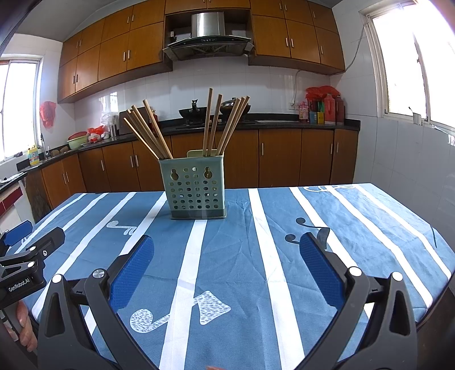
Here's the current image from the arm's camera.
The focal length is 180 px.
- Relative to the chopstick @ (210, 141), where is the blue-and-white striped cloth @ (226, 294) along the camera's left/right, up/down and forward/back axes? (Unit: cm)
- Right: 3.0 cm; down: 23.0 cm; back: 11.0 cm.
- Does moving the blue-and-white striped cloth @ (226, 294) to where the green perforated utensil holder @ (193, 180) is mean moving it farther from the camera or closer to the camera?
- Farther.
- width of the green perforated utensil holder @ (193, 180) more than 30 cm? (yes/no)
- No.
- What vertical direction in the picture is the blue-and-white striped cloth @ (226, 294) from the green perforated utensil holder @ (193, 180), up or down?
- Down.
